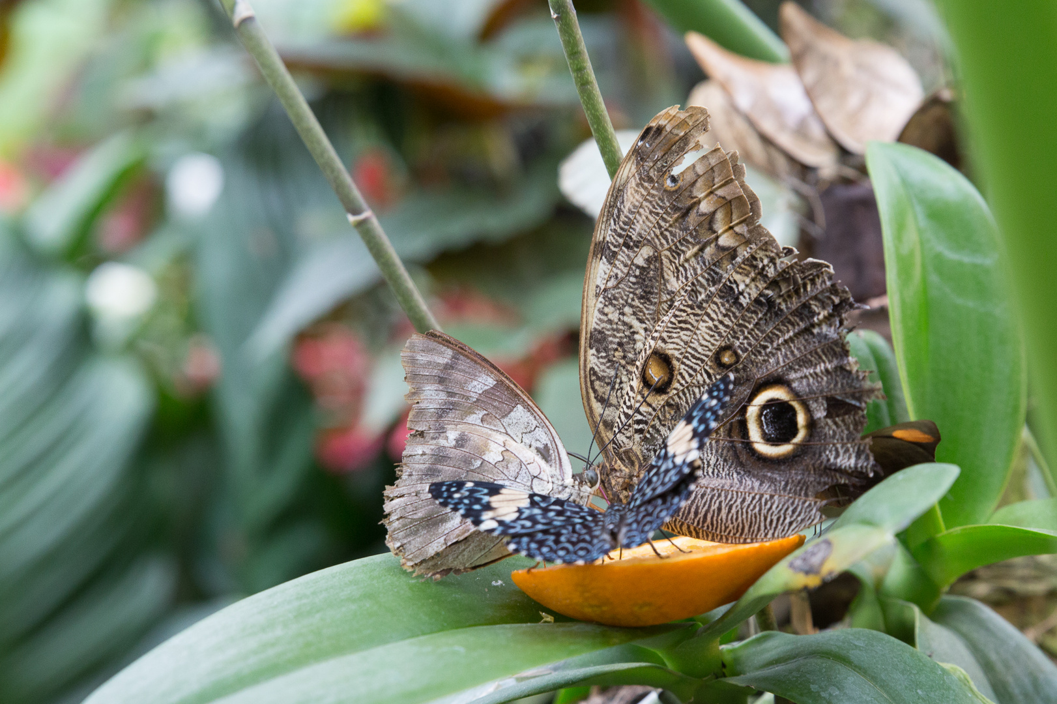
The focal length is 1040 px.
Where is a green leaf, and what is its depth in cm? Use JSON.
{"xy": [953, 321], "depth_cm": 30.0}
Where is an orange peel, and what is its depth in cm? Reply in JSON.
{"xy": [654, 579], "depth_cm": 24.2}
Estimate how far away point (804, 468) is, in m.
0.287
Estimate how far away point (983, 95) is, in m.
0.145
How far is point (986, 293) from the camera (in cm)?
29.8
